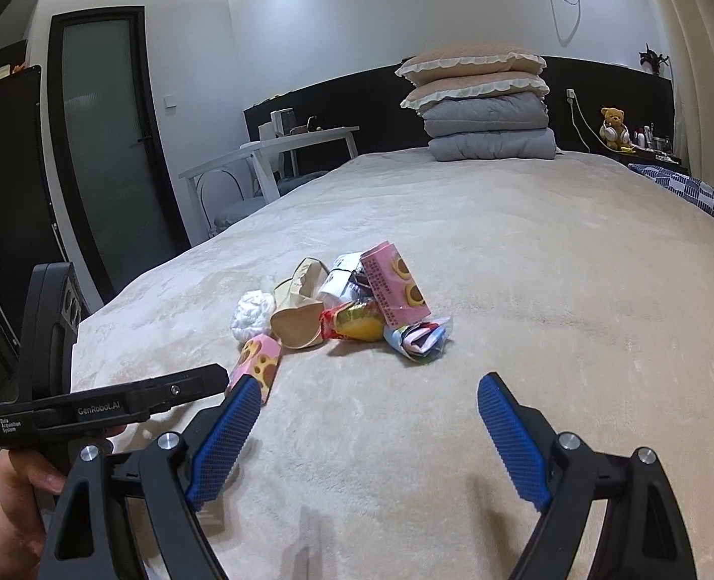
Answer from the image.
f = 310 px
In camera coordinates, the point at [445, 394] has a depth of 0.20 meters.
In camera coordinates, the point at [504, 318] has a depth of 0.26 meters.
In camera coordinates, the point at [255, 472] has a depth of 0.18 meters.
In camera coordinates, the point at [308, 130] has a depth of 1.82 meters.
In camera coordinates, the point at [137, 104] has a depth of 1.24 meters.
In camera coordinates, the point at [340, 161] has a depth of 1.97 meters.
